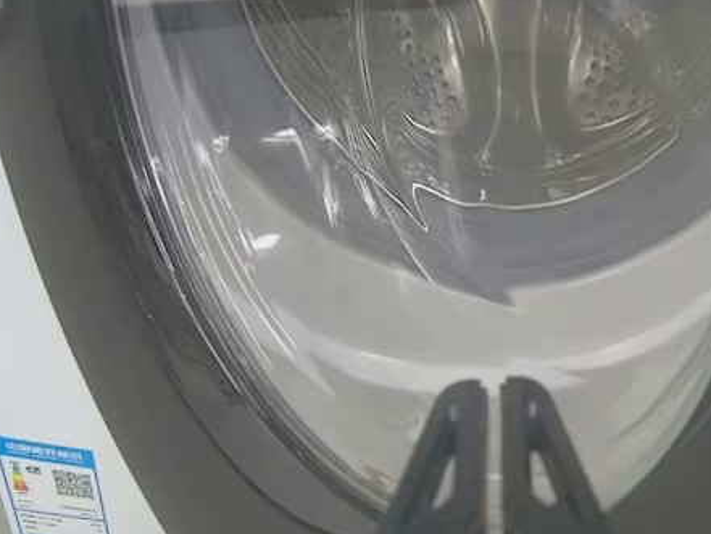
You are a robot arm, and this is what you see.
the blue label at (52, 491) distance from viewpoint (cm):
56
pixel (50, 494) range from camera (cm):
56
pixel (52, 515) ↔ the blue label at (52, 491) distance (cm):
3
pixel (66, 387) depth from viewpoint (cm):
51
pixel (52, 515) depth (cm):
58
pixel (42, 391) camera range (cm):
51
